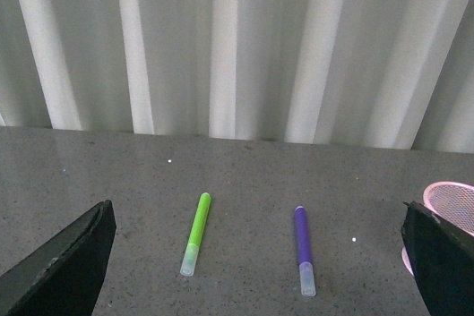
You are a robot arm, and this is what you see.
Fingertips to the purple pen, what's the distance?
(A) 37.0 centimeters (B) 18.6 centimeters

A

